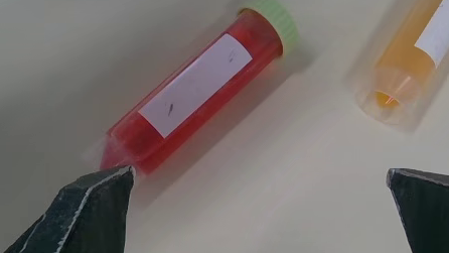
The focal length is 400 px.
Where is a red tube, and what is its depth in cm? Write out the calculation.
Pixel: (192, 91)
Opposite edges: (168, 76), (207, 119)
Span in the image = √((207 - 168)² + (119 - 76)²) = 58 px
Physical span ≈ 2.8 cm
Depth = focal length × physical span / span in the image = 400 × 2.8 / 58 = 19.3 cm
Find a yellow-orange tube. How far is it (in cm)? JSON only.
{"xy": [429, 30], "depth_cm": 22.0}
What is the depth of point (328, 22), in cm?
23.8
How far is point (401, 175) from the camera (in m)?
0.096
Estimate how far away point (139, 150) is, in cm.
18.1
